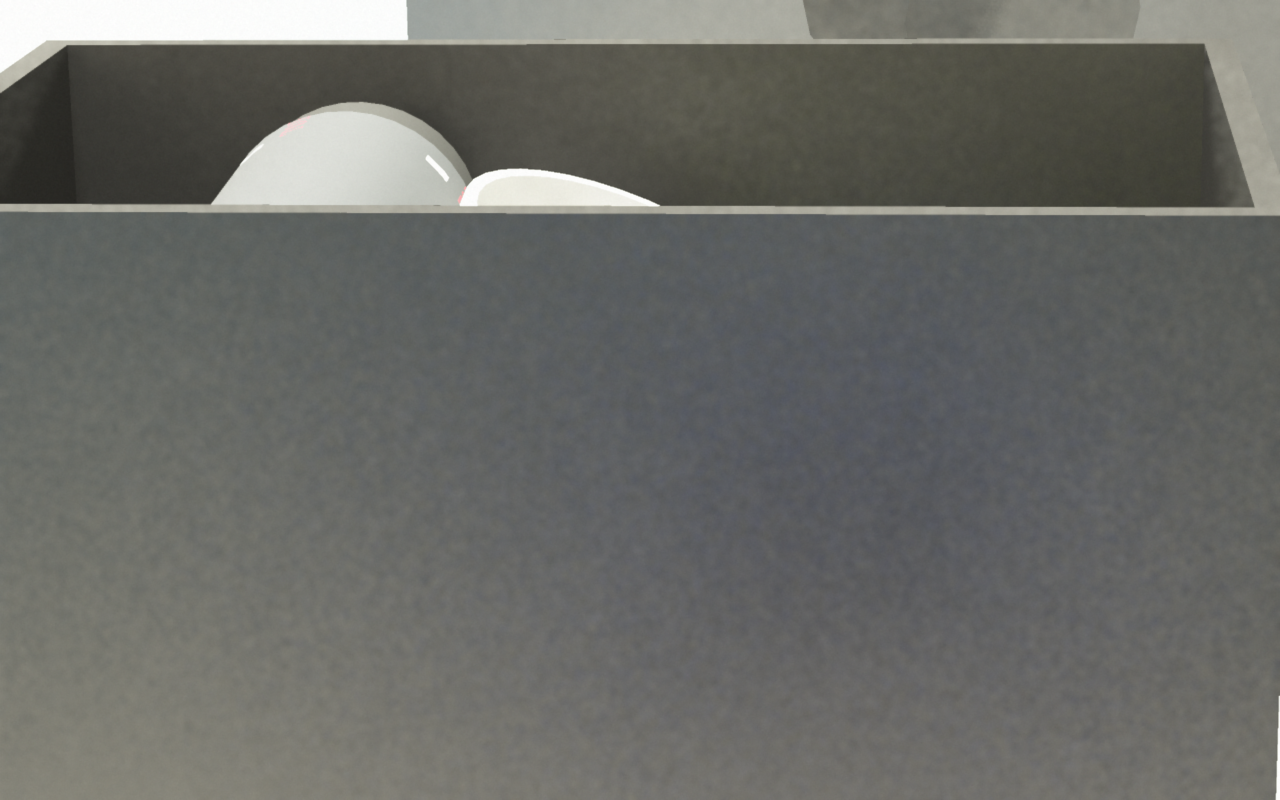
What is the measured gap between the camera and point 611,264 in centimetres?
73.2

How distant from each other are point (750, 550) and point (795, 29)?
30.87 inches

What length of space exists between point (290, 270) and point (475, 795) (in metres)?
0.118

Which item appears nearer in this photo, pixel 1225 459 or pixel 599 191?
pixel 1225 459

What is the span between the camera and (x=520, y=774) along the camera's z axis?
2.505 feet

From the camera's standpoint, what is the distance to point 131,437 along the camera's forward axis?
0.752 m

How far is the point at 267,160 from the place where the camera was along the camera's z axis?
85.2 cm

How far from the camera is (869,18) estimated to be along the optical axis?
119.6 cm

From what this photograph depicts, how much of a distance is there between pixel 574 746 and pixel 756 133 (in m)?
0.215

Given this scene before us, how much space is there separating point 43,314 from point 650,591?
13.6 centimetres

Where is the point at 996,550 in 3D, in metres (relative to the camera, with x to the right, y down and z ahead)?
(0.072, 0.030, 0.741)

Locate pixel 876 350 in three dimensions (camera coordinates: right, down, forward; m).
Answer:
(0.047, -0.010, 0.732)

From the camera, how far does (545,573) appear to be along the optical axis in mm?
751

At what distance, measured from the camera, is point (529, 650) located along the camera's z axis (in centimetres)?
75.6

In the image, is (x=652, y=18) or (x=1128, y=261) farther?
(x=652, y=18)

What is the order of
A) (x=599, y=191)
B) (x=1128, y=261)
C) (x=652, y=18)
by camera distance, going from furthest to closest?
(x=652, y=18) > (x=599, y=191) > (x=1128, y=261)

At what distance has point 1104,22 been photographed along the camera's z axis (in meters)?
1.191

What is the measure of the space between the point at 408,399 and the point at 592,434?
1.50 inches

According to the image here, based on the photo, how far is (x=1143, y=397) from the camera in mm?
729

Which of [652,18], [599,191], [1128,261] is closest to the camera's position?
[1128,261]

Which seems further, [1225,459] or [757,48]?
[757,48]

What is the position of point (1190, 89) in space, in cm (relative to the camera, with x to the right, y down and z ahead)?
(13.6, -7.7, 90.6)

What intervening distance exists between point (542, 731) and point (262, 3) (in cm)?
259.7
